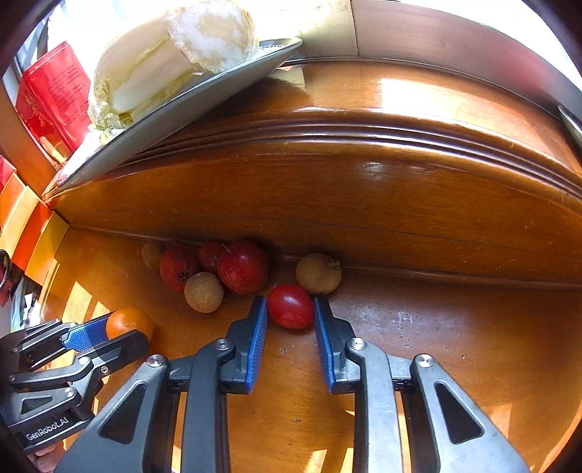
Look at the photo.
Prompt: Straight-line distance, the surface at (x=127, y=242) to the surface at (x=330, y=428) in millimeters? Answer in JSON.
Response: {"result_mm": 258}

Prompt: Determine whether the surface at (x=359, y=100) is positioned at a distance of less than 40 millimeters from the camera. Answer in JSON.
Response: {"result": false}

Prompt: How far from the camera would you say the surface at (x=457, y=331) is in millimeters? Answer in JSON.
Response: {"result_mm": 100}

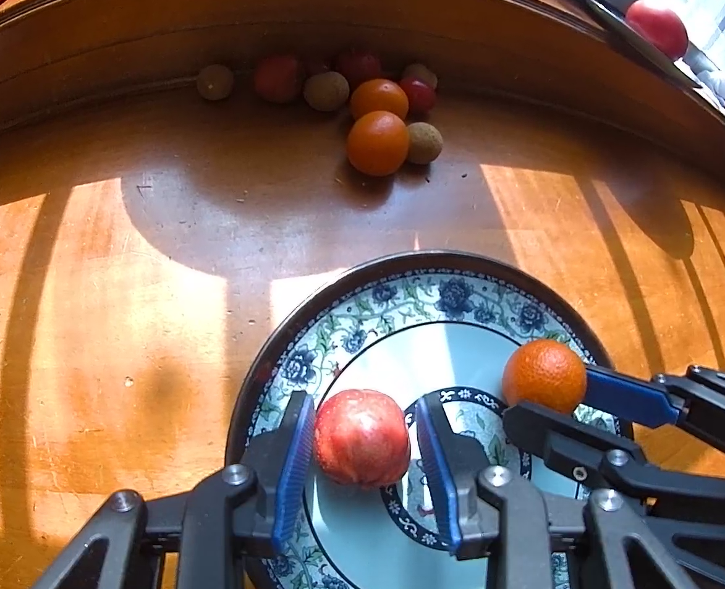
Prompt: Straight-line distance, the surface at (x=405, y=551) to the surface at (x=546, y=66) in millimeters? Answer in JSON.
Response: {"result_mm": 337}

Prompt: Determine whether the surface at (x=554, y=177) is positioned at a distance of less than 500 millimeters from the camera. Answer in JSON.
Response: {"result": true}

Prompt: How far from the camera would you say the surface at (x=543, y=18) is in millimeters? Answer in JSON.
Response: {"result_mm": 201}

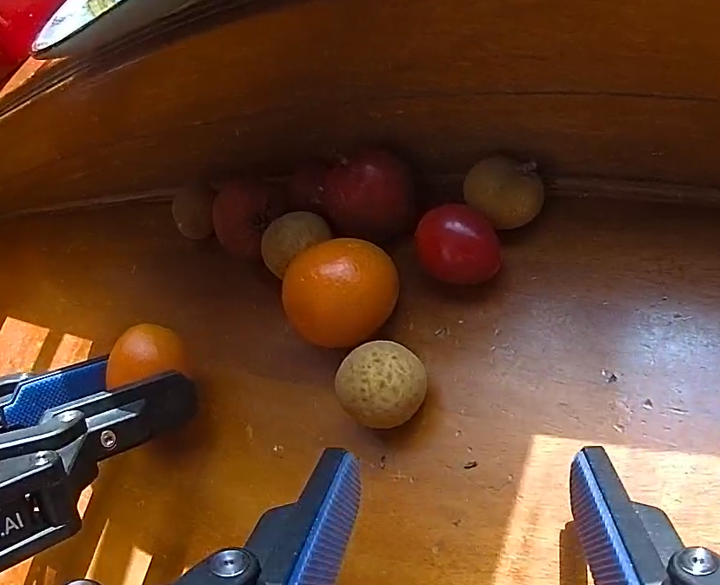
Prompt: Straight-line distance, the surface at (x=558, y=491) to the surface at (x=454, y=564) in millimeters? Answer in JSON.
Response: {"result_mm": 34}

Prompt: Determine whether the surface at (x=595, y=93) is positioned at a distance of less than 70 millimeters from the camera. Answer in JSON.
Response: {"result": false}

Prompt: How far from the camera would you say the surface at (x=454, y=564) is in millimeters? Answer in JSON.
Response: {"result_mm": 127}

